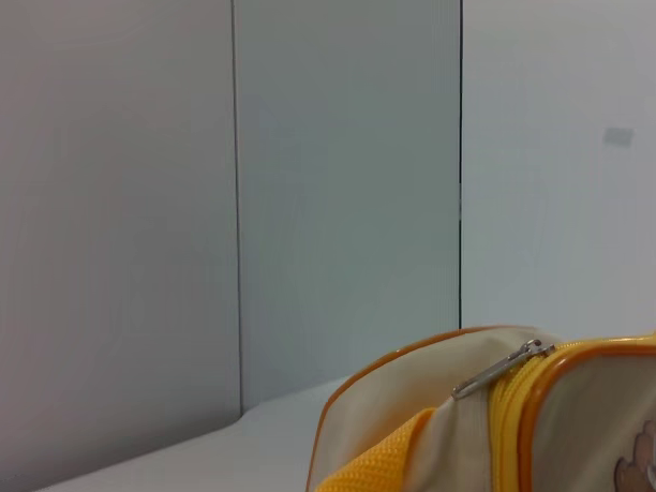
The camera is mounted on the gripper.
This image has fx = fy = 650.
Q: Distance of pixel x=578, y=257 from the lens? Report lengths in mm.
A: approx. 820 millimetres
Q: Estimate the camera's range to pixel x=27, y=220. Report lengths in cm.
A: approx. 44.6 centimetres
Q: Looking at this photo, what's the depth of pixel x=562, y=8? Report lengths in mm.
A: approx. 820 millimetres
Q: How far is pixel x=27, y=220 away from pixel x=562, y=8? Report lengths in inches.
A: approx. 26.7 inches
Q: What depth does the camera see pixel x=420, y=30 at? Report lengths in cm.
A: approx. 83.0 centimetres
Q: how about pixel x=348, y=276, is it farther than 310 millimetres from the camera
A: yes
